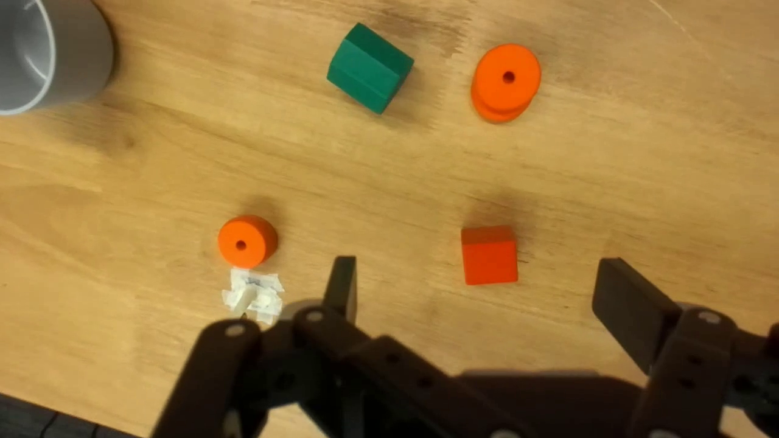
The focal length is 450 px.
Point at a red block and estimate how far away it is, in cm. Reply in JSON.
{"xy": [490, 241], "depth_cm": 27.6}
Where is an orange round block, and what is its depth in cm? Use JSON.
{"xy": [507, 76], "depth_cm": 26.2}
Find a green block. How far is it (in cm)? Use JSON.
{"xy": [369, 70], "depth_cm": 24.9}
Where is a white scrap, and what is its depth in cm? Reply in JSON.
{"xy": [252, 297], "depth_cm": 33.5}
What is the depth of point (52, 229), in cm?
35.1
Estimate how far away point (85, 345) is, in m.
0.381
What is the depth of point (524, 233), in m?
0.303
